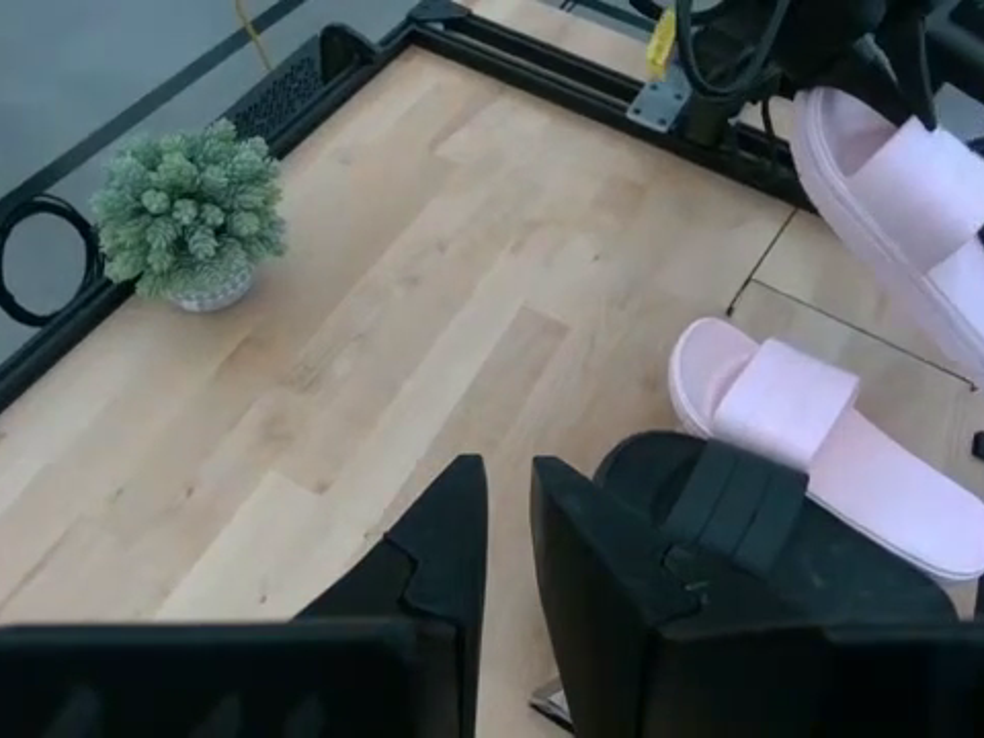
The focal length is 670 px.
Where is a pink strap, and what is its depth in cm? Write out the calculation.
Pixel: (788, 398)
Edges: (735, 383), (830, 426)
Span in pixels = sqrt((830 - 735)^2 + (426 - 383)^2) = 104 px
Real span: about 7.0 cm
Distance from the camera = focal length * real span / span in pixels = 670 * 7.0 / 104 = 45.1 cm
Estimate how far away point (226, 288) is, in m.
0.553
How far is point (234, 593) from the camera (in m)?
0.464
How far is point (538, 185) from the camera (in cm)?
70.6
